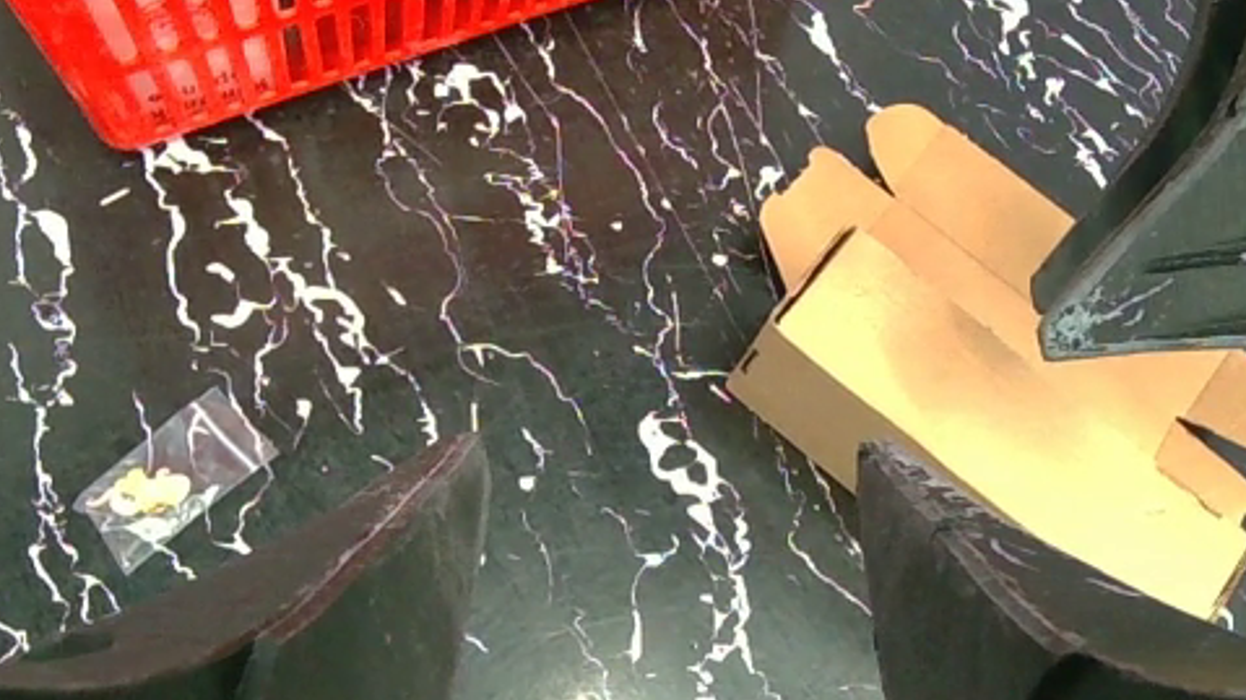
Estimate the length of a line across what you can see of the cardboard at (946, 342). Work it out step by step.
Real size ≈ 23.4 cm
Edges: (768, 206), (1241, 568)
Size in the image = sqrt((1241 - 768)^2 + (568 - 206)^2) = 596 px
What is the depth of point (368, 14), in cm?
41.1
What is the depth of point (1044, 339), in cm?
29.0
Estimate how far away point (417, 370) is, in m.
0.41
